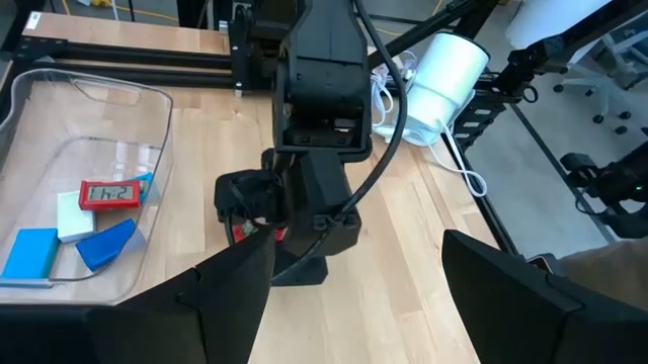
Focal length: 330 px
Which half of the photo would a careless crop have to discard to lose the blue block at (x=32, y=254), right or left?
Left
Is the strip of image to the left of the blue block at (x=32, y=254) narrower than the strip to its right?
Yes
